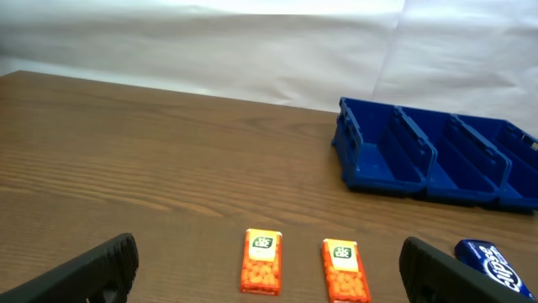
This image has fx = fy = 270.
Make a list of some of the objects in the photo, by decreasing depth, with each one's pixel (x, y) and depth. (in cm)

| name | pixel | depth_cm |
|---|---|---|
| blue plastic bin | [378, 146] | 48.3 |
| blue plastic bin | [519, 189] | 41.5 |
| blue plastic bin | [467, 167] | 40.3 |
| orange tic tac box | [345, 274] | 25.7 |
| orange tic tac box | [261, 269] | 25.6 |

